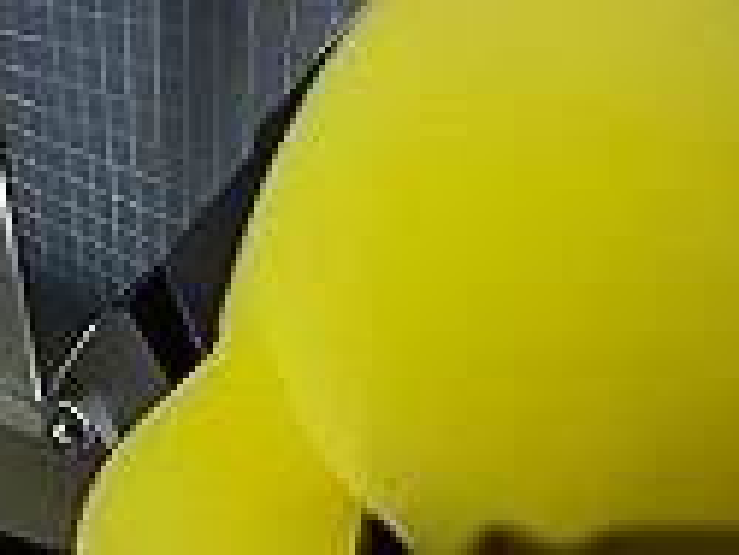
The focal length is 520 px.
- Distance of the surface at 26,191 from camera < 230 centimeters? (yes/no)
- Yes
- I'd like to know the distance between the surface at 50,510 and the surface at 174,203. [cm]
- About 60.1 centimeters, straight-line.
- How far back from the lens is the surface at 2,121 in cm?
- I'd estimate 88.8 centimeters.
